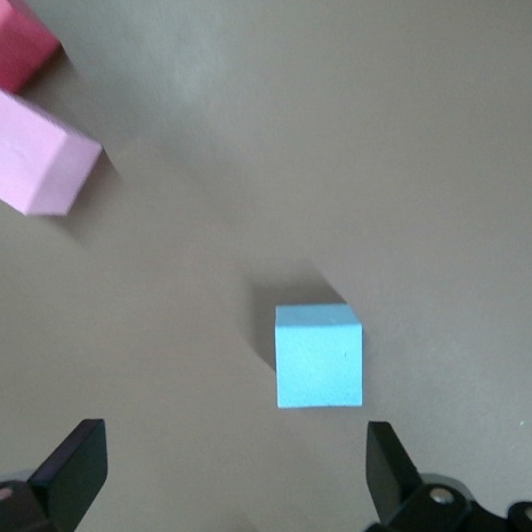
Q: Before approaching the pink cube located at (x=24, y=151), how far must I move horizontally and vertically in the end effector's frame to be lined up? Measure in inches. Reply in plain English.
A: Go 5.8 inches left and 5.3 inches up.
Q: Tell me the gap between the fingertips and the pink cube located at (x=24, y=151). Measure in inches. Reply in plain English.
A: Estimated at 9.6 inches.
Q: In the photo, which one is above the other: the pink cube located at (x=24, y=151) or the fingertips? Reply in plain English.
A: In the photo, the pink cube located at (x=24, y=151) is above the fingertips.
